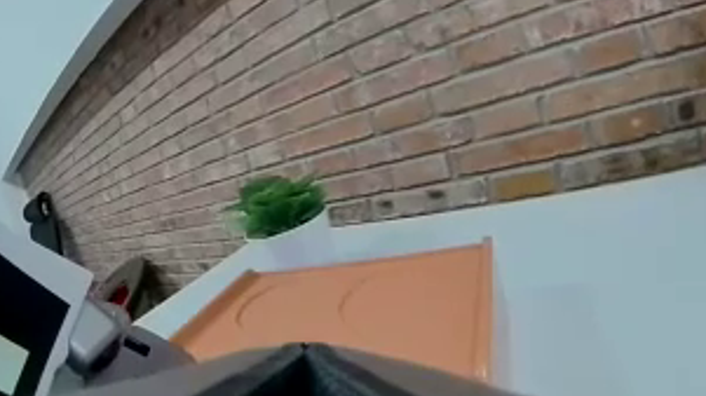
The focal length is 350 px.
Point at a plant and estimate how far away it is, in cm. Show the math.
Location: (270, 205)
Edge pixels: (240, 215), (320, 189)
Size in pixels = √((320 − 240)² + (215 − 189)²) = 84 px
True size ≈ 9.9 cm
Depth = focal length × true size ÷ size in pixels = 350 × 9.9 ÷ 84 = 41.2 cm
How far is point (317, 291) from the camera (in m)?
0.29
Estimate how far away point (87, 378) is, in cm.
13.6
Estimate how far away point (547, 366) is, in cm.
20.6
